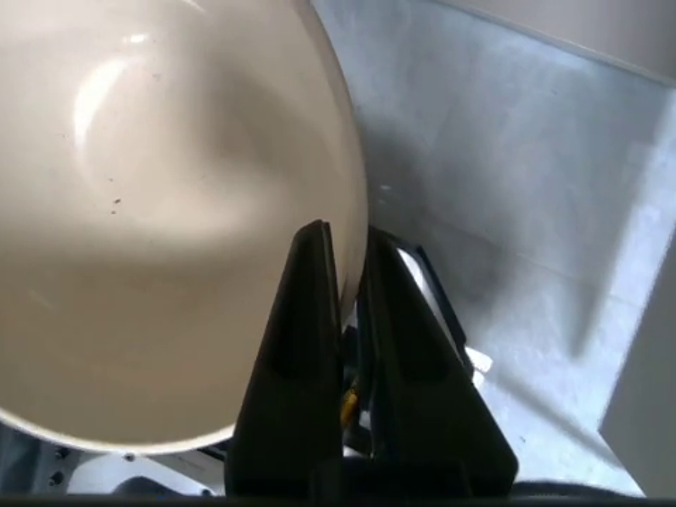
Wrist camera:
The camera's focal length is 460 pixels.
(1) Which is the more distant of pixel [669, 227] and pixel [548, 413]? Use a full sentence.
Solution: Comparing how far pixel [669, 227] and pixel [548, 413] are from the camera, the farther is pixel [548, 413].
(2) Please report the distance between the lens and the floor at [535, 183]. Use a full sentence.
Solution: Seen from the camera, the floor at [535, 183] lies at a depth of 665 mm.
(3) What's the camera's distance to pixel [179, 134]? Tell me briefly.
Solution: The scene depth at pixel [179, 134] is 166 mm.
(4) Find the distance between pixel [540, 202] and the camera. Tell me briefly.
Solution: Pixel [540, 202] sits 671 mm from the camera.
